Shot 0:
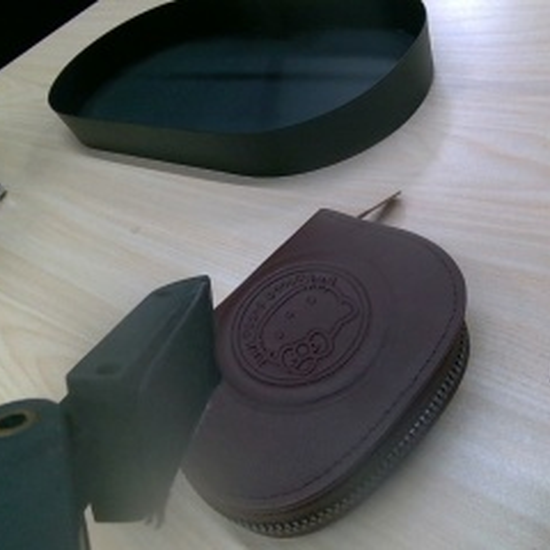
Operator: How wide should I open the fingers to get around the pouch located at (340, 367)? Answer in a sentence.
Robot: My estimate is 4.1 inches.
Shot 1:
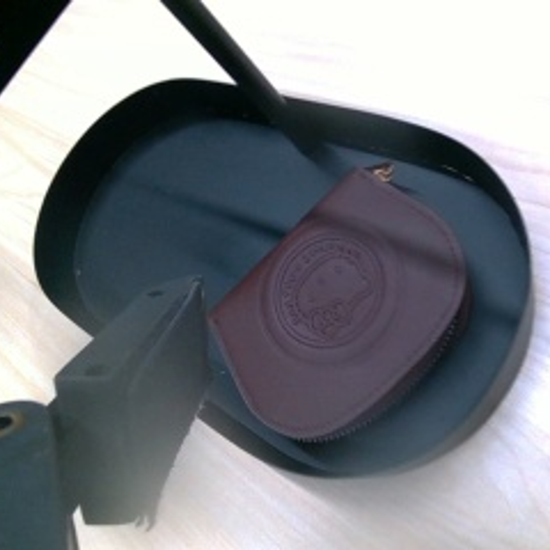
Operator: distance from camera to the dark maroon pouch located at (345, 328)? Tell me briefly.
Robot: Depth: 7.5 inches.
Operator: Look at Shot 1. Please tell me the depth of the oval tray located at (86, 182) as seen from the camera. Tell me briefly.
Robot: About 12.7 inches from the camera.
